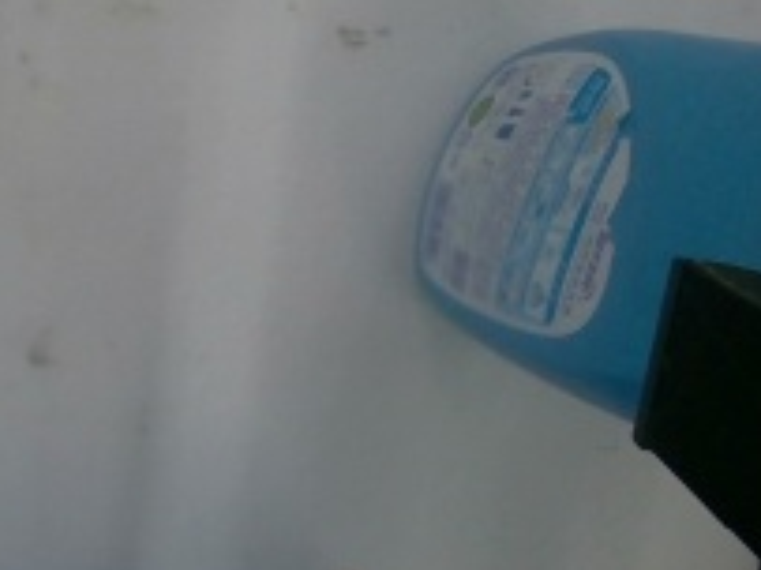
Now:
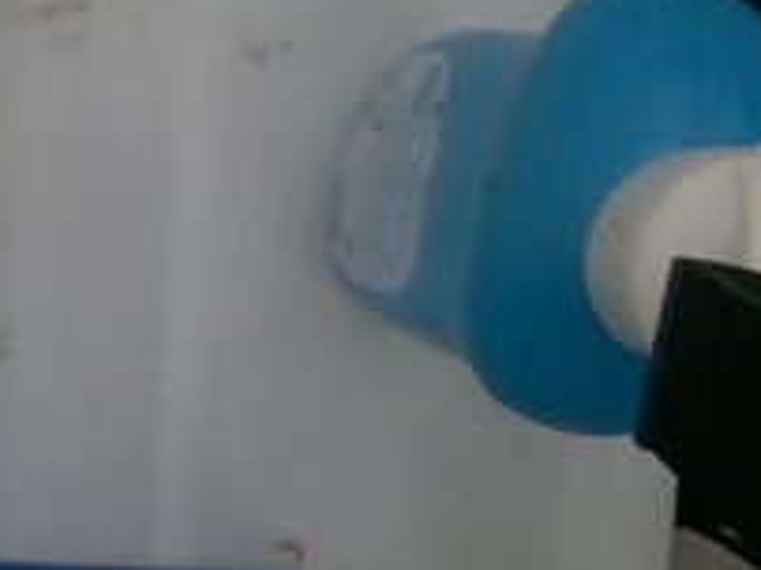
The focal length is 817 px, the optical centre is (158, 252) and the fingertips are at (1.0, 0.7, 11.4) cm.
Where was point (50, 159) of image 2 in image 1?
[108, 144]
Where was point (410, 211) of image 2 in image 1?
[581, 245]
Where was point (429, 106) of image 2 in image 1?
[602, 120]
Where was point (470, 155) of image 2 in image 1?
[703, 191]
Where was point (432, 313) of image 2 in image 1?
[621, 371]
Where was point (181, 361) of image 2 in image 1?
[240, 377]
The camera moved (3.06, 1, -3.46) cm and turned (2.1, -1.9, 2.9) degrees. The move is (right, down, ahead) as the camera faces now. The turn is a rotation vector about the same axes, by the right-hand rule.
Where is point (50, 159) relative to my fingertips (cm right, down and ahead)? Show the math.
Match in image 1: (108, 144)
Lens distortion: small
Corrected for the turn = (108, 144) rotated by (-2.1, 1.9, -2.9) degrees = (131, 176)
Parallax in x = 131 - 50 = 81 px
Pixels from centre = 131 - 158 = -27 px
Depth = (focal length × move right - pixels from centre × move ahead) / parallax = (817 × 3.06 - (-27) × (-3.46)) / 81 = (2500.02 - 93.42) / 81 = 2406.6 / 81 = 29.7 cm
Right of the camera = (x - centre x) × depth / focal length = (50 - 158) × 29.7 / 817 = -3.9 cm
Down from the camera = (y - centre y) × depth / focal length = (159 - 252) × 29.7 / 817 = -3.4 cm
Offset = (right, down, depth) - fingertips = (-3.9, -3.4, 29.7) - (1.0, 0.7, 11.4) = (-4.9, -4.1, 18.3) cm
Would the fingertips close on that exact spot? no
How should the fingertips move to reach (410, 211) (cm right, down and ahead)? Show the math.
Match in image 1: (581, 245)
Lens distortion: small
Corrected for the turn = (581, 245) rotated by (-2.1, 1.9, -2.9) degrees = (616, 253)
Parallax in x = 616 - 410 = 206 px
Pixels from centre = 616 - 158 = 458 px
Depth = (focal length × move right - pixels from centre × move ahead) / parallax = (817 × 3.06 - 458 × (-3.46)) / 206 = (2500.02 - (-1584.68)) / 206 = 4084.7 / 206 = 19.8 cm
Right of the camera = (x - centre x) × depth / focal length = (410 - 158) × 19.8 / 817 = 6.1 cm
Down from the camera = (y - centre y) × depth / focal length = (211 - 252) × 19.8 / 817 = -1.0 cm
Offset = (right, down, depth) - fingertips = (6.1, -1.0, 19.8) - (1.0, 0.7, 11.4) = (5.1, -1.7, 8.4) cm
Would the fingertips close on that exact spot? no
